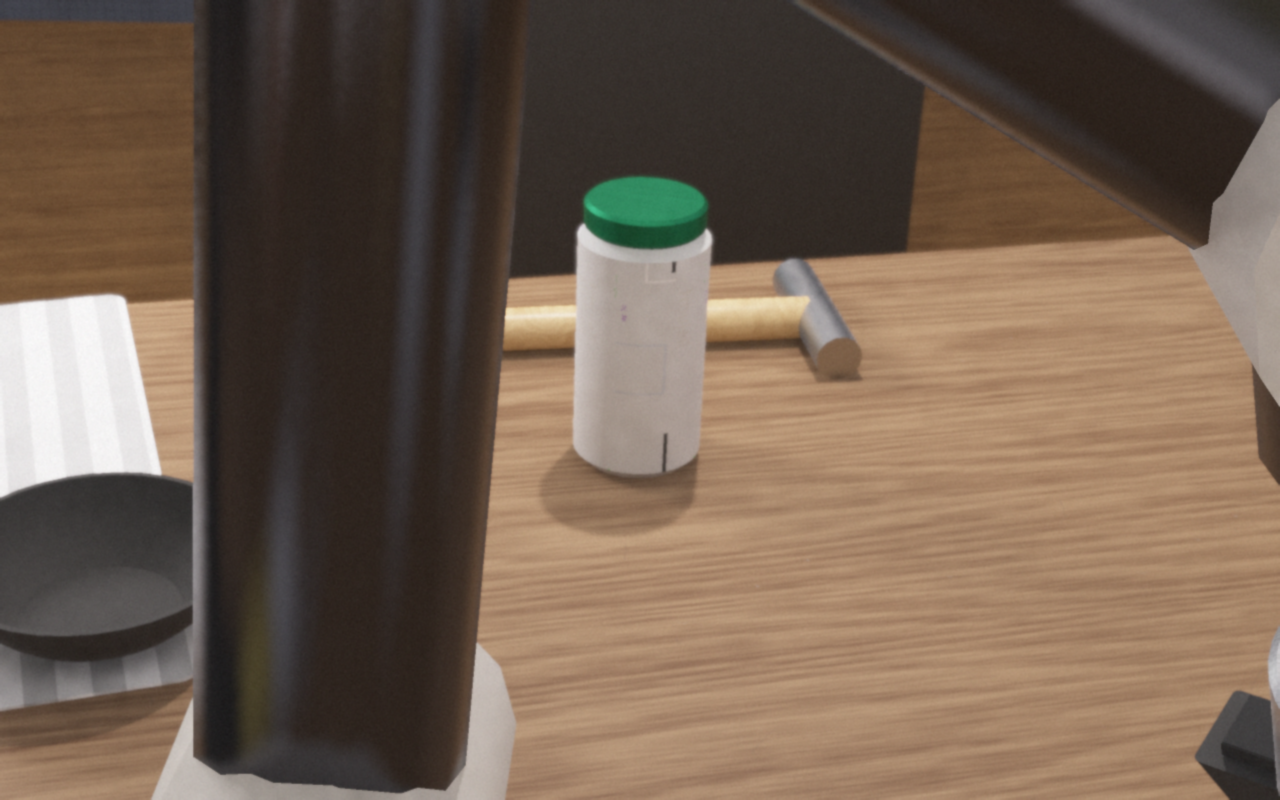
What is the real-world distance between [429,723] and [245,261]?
0.139m

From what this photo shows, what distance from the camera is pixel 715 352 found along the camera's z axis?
1096mm

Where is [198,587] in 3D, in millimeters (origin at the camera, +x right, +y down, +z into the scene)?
(-112, 48, 474)

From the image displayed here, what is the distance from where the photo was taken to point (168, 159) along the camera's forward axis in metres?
3.066

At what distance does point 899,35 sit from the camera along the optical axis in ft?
1.204

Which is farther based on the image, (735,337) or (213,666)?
(735,337)

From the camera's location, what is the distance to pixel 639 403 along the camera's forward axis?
93.7cm

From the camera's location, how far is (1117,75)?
1.152ft

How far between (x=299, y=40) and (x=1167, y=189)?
17.8 centimetres

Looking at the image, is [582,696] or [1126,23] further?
[582,696]

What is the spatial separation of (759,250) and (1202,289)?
109.1 centimetres

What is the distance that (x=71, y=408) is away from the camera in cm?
100.4

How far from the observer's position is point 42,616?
82.8 cm

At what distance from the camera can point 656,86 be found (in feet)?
7.002

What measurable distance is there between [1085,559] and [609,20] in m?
1.299

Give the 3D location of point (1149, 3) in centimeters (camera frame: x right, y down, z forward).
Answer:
(9.4, -7.3, 34.4)

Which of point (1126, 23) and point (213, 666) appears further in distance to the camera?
point (213, 666)
